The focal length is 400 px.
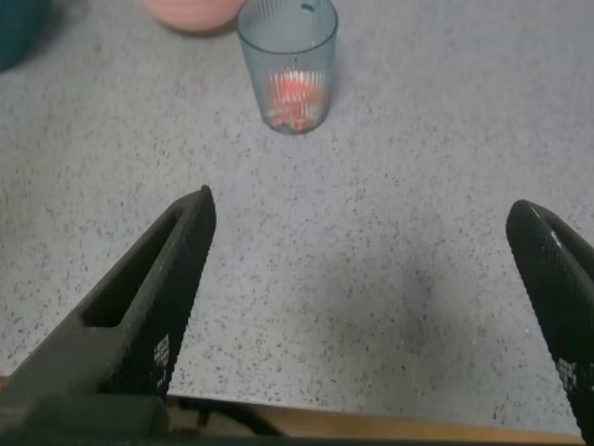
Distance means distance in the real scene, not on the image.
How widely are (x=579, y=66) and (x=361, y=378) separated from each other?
43.1 cm

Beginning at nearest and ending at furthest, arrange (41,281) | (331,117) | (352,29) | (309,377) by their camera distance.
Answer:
(309,377), (41,281), (331,117), (352,29)

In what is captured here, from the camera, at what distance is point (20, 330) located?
339 millimetres

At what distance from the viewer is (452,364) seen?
1.004ft

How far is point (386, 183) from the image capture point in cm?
38.2

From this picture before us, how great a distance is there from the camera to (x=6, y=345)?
33.5cm

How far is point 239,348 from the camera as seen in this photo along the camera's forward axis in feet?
1.056

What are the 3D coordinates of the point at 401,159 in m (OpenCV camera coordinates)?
(0.105, -0.063, 0.394)

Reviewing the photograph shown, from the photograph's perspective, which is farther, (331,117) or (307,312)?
(331,117)

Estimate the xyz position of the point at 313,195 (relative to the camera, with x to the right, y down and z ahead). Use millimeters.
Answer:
(17, -26, 381)

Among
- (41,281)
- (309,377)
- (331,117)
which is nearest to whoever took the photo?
(309,377)

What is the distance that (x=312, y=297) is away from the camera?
337 mm

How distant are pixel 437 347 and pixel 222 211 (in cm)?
22.2

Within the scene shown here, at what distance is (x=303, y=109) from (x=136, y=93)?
194 mm

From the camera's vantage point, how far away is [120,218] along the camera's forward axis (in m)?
0.381

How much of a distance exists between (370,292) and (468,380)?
101 millimetres

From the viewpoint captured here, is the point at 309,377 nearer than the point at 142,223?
Yes

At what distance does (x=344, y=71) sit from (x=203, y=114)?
0.534ft

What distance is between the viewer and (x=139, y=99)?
44.5 cm

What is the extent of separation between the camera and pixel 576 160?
383 millimetres

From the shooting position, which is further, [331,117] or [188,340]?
[331,117]

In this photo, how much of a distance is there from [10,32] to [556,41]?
608mm

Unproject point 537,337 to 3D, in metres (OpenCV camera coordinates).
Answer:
(0.196, 0.093, 0.310)
